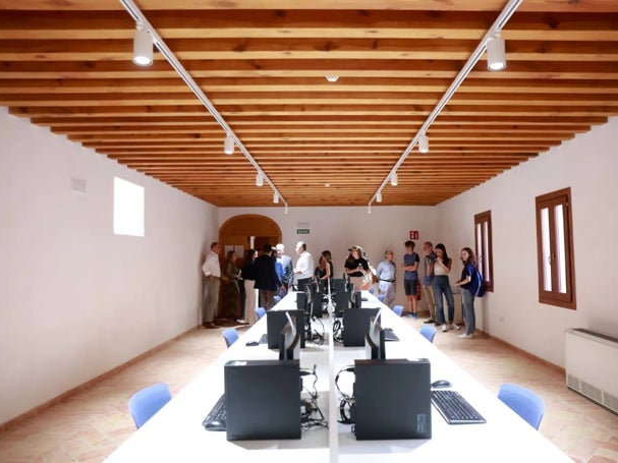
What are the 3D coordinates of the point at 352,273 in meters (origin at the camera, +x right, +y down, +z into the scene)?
(0.89, 0.85, 9.84)

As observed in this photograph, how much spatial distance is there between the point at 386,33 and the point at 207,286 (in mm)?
8777

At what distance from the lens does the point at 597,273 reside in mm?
5198

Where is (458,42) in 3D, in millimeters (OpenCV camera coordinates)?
(976, -1236, 3152)

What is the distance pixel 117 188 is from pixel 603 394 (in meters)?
6.57

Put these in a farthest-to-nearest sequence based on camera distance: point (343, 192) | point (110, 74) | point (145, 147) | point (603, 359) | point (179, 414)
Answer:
point (343, 192)
point (145, 147)
point (603, 359)
point (110, 74)
point (179, 414)

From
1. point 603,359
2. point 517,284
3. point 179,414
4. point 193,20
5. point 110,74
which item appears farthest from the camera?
point 517,284

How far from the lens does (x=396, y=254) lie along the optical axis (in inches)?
494

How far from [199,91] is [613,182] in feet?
13.5

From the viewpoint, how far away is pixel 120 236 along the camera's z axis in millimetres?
6760

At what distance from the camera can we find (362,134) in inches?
211

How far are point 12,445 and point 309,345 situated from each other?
2551 millimetres

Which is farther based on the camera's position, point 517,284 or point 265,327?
point 517,284

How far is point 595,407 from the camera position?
473 cm

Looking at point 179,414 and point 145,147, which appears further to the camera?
point 145,147

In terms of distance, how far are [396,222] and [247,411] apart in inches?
437

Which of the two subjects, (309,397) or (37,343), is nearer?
(309,397)

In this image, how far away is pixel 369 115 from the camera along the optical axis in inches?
184

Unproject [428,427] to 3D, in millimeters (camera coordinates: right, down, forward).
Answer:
(466, 770, 1891)

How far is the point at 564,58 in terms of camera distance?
10.6ft

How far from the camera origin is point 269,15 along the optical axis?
2.85 metres

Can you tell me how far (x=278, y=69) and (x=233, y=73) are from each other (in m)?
0.34

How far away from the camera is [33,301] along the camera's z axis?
4.68 metres
